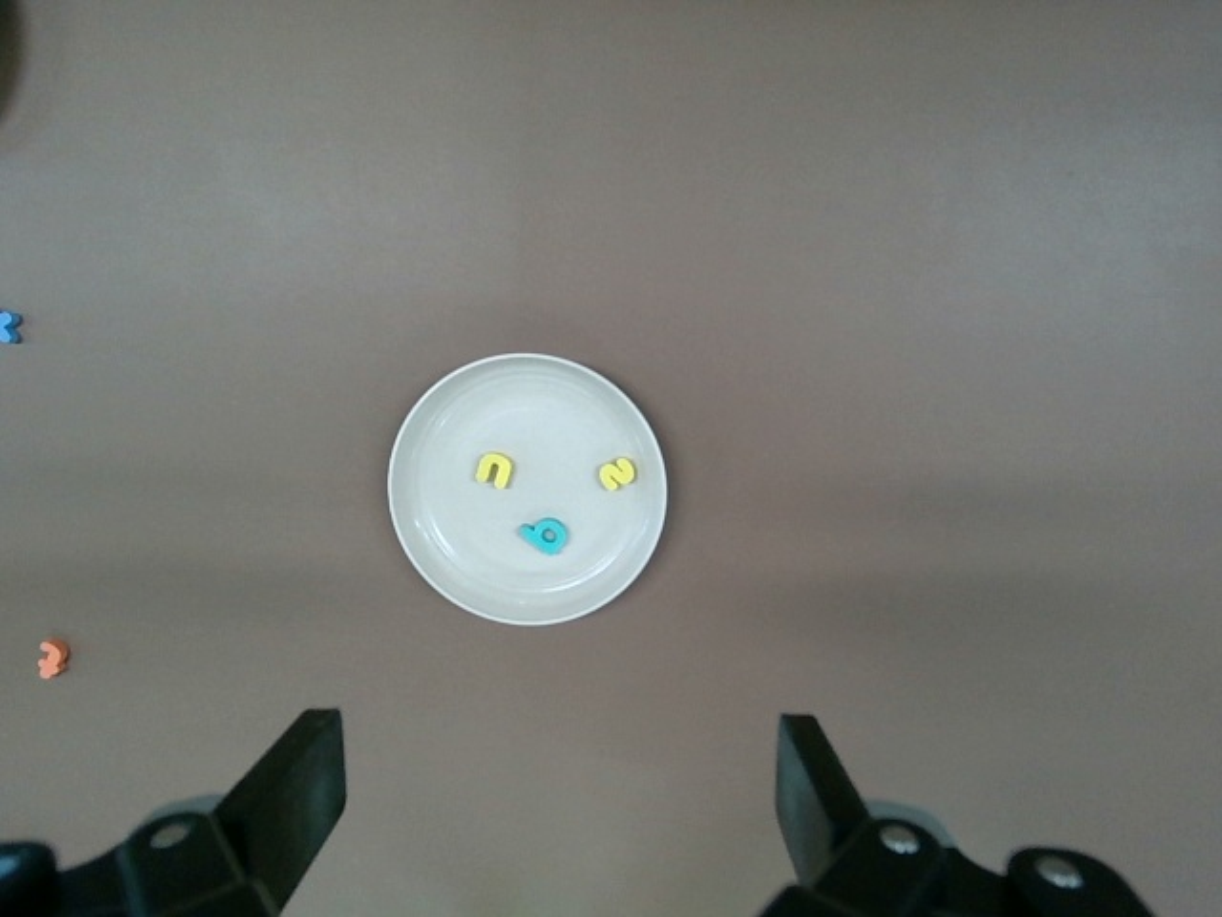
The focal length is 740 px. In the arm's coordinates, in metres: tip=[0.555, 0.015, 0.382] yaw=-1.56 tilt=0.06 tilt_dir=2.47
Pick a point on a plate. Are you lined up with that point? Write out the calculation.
Plate: at (527, 472)
Where the gripper would land: (616, 458)
Error right in the picture ~ -0.065 m
Error up in the picture ~ -0.011 m
Picture right, in the arm's axes = (cos(yaw), sin(yaw)) = (cos(-1.56), sin(-1.56)) = (0.011, -1.000)
Picture up, in the arm's axes = (-sin(yaw), cos(yaw)) = (1.000, 0.011)
Move = error right * picture right + error up * picture up = -0.065 * (0.011, -1.000) + (-0.011) * (1.000, 0.011) = (-0.012, 0.065) m
New position = tip + move = (0.555, 0.015) + (-0.012, 0.065) = (0.543, 0.080) m
Length of the move = sqrt((-0.012)**2 + 0.065**2) = 0.066 m
Lined up (within 0.02 m)? 0.066 >= 0.02, so no
